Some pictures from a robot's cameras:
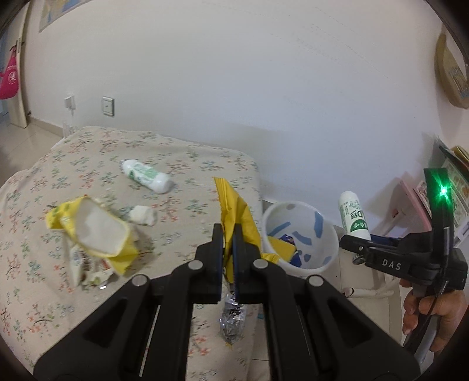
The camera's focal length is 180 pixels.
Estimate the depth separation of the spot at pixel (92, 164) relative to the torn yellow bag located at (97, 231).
0.17 metres
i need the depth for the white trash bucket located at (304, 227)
0.43 metres
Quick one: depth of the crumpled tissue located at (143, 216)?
0.26 metres
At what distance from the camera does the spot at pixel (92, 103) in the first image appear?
0.65 metres
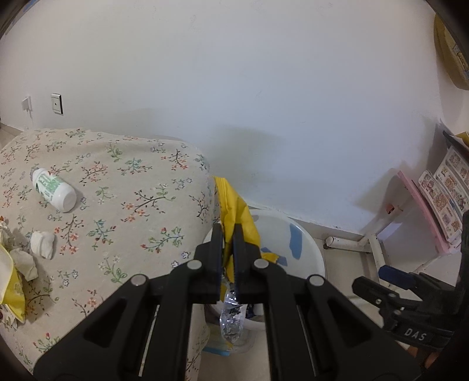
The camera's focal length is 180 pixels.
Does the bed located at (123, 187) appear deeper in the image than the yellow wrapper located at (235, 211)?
yes
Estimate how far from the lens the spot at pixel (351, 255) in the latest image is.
0.62 metres
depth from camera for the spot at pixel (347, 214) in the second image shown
0.56 metres
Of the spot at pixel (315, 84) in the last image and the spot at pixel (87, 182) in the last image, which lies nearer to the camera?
the spot at pixel (87, 182) in the last image
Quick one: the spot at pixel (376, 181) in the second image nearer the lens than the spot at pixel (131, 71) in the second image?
no
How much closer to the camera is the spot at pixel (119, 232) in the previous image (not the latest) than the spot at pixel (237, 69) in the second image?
0.15 metres
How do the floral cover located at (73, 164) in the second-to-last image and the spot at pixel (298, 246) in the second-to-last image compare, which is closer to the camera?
the floral cover located at (73, 164) in the second-to-last image
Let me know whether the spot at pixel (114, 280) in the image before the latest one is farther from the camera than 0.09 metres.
yes
